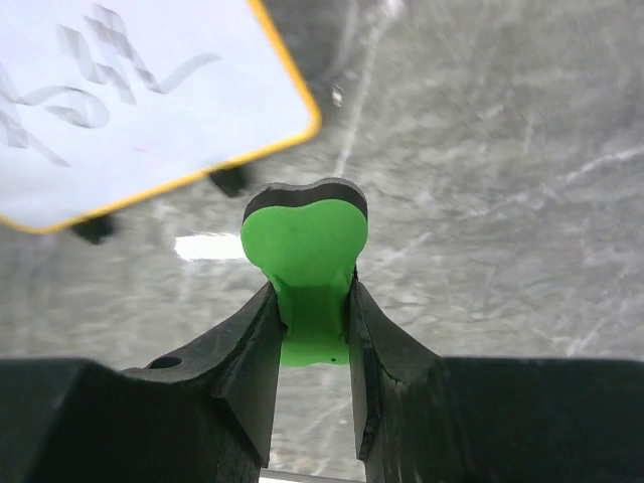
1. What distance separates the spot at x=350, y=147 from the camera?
0.307 m
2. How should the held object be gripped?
Gently, by its narrow middle
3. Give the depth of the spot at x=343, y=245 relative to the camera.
0.115 m
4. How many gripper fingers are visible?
Two gripper fingers are visible.
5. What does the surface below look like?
It is a grey, marbled surface with pale streaks.
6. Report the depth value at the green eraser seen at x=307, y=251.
0.116 m
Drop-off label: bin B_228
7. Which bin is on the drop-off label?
The label says bin B_228.
